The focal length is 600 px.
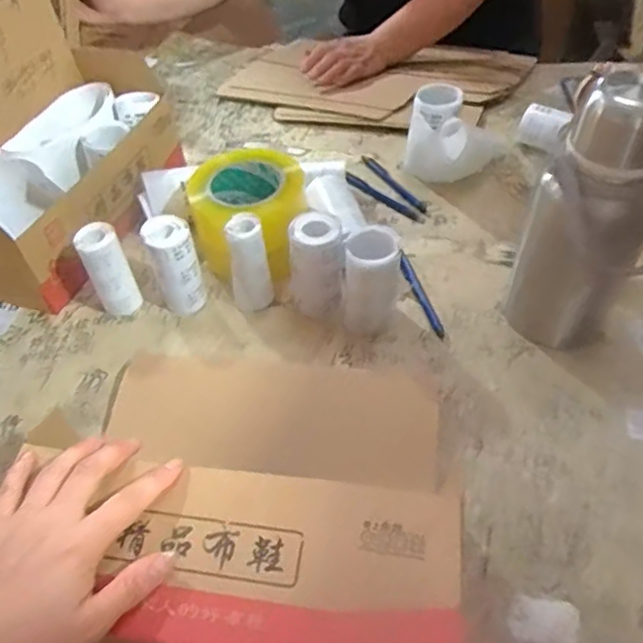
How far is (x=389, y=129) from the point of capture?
0.867 m

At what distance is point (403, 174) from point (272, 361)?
34.6cm

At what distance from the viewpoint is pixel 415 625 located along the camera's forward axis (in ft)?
1.106

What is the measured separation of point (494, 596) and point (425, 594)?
0.151 meters

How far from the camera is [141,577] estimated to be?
344 mm

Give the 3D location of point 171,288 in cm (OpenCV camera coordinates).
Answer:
(-15.6, -3.4, 62.2)

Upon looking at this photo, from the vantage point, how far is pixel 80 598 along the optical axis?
32.4cm

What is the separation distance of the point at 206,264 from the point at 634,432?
0.477m

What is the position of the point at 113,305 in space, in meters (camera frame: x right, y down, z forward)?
(-0.226, -0.017, 0.646)

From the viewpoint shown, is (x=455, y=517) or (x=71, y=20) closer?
(x=455, y=517)

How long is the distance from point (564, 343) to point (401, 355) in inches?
6.31

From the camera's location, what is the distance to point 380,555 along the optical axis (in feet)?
1.173

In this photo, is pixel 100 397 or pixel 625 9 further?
pixel 625 9

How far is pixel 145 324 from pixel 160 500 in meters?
0.302

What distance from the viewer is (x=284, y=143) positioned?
2.890 feet

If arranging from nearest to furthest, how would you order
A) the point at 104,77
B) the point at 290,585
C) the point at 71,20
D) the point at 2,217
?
the point at 290,585
the point at 2,217
the point at 104,77
the point at 71,20

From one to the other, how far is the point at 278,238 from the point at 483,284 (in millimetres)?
228

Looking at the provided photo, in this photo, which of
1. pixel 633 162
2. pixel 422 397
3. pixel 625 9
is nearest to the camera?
pixel 633 162

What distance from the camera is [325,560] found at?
0.357 m

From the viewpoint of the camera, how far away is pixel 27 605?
31.8 centimetres

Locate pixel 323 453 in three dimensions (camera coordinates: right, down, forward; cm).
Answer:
(0.2, 12.1, 54.9)

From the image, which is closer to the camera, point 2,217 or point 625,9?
point 2,217

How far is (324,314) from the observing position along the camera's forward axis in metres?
0.636
